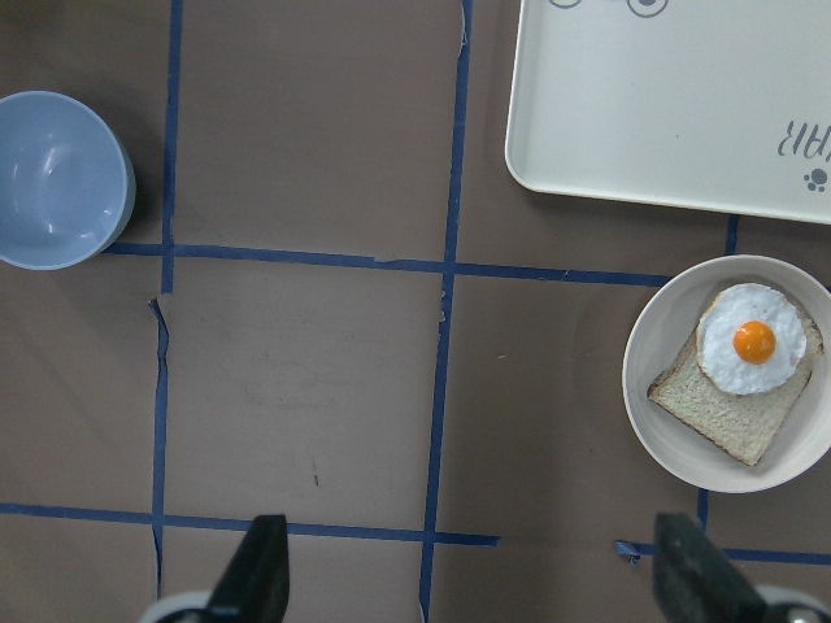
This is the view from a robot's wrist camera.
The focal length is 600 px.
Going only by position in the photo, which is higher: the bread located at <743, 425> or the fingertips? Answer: the bread located at <743, 425>
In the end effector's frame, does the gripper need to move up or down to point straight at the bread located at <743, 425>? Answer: down
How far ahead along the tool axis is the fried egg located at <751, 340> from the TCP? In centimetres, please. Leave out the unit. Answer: 33.2
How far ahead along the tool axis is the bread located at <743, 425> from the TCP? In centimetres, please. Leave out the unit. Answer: 34.2
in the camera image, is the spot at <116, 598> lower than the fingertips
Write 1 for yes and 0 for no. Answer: 1
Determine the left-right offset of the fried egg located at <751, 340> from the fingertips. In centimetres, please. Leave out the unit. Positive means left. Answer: -25.4
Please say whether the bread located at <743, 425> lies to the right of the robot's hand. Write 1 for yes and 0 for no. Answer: 1
